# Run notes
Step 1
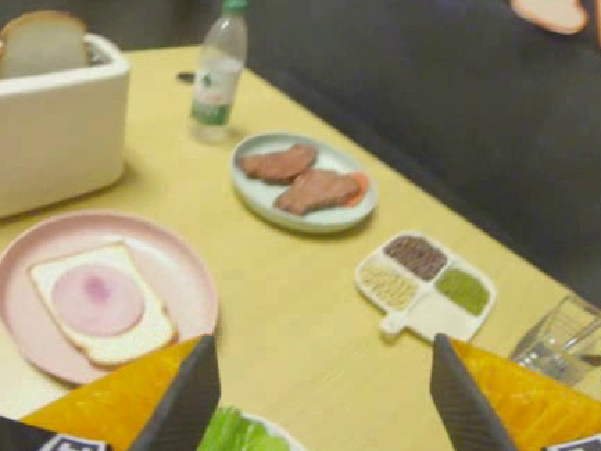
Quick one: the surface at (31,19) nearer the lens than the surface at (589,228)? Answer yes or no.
Yes.
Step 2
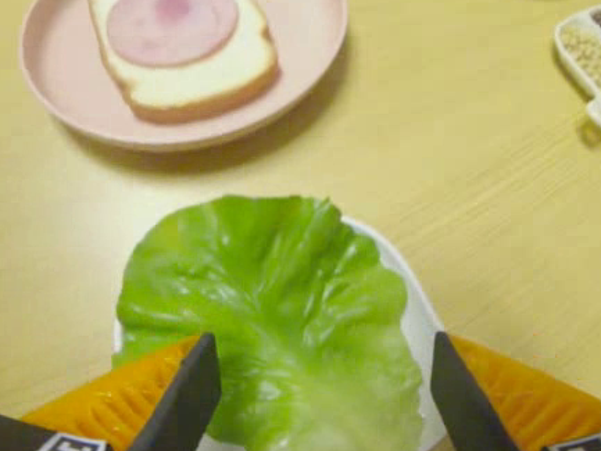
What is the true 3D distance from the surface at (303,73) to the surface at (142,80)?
Around 3.5 in.
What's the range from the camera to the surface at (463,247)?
Around 9.0 in.
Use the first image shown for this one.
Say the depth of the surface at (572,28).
Around 19.3 in.
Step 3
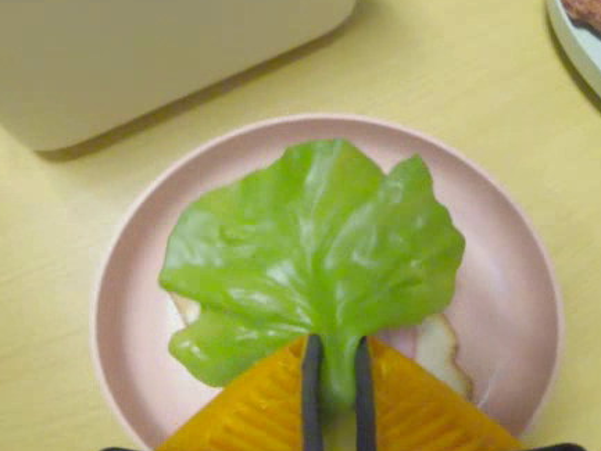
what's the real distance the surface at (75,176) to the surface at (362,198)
Around 6.1 in.
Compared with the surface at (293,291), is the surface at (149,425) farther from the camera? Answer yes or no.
Yes.
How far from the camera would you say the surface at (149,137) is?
Around 8.9 in.
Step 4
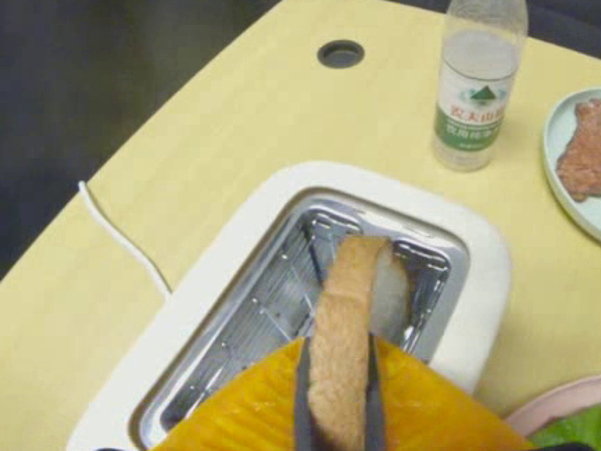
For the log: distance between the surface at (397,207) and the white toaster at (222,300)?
Around 3.3 in.
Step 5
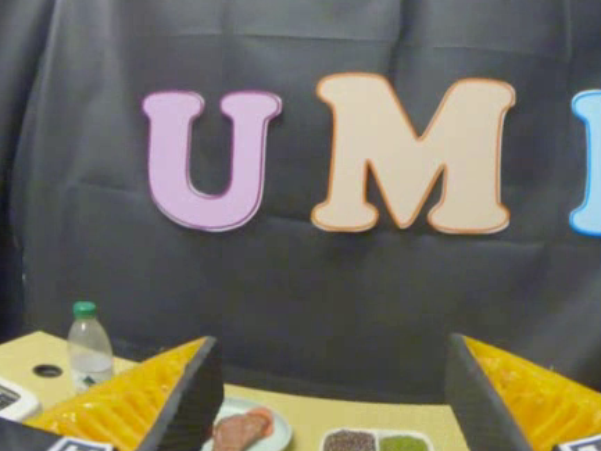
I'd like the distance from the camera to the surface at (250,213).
Around 31.9 in.
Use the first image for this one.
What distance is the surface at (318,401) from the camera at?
Around 15.0 in.
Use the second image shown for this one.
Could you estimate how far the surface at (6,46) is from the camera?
Around 9.7 in.
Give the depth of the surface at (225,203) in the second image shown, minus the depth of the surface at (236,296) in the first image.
-10.6 in.
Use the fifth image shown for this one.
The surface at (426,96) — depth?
Around 28.4 in.
